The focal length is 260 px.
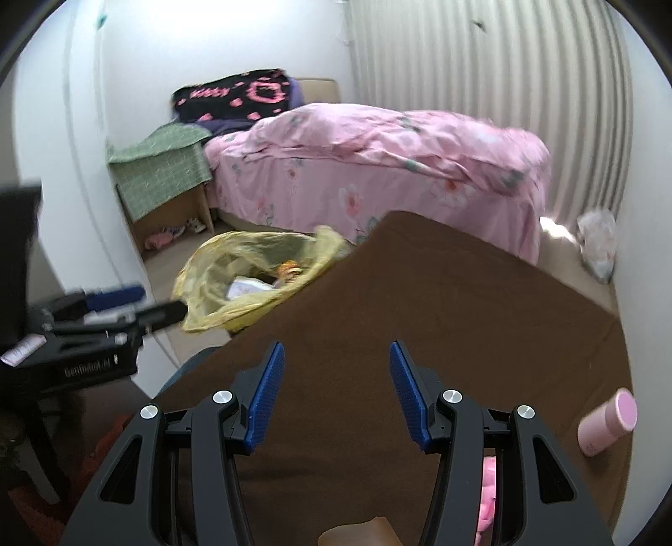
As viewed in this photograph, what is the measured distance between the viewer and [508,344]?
25.9cm

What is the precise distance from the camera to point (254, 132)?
979 millimetres

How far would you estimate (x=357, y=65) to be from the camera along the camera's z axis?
2.100 meters

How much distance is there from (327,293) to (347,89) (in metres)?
2.860

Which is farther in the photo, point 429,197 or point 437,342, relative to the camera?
point 429,197

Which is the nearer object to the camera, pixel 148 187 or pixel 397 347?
pixel 397 347

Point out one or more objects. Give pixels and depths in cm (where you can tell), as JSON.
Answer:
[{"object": "yellow trash bag", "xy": [218, 268], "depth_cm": 44.0}, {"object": "bed", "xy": [377, 168], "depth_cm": 62.3}, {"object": "pink cup", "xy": [607, 421]}]

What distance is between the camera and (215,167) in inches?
55.00

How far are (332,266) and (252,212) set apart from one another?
1.062m

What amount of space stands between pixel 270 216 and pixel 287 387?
3.432ft

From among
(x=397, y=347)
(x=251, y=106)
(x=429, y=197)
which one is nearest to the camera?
(x=397, y=347)

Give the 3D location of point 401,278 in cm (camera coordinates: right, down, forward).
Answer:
(8.9, -0.5, 34.8)

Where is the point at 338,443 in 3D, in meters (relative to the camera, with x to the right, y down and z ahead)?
(0.002, 0.134, 0.186)

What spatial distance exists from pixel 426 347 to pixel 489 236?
1.179 feet

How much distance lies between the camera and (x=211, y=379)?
0.226 metres

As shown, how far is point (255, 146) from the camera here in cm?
99.6

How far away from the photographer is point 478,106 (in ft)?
5.184

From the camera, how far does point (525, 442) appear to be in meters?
0.048
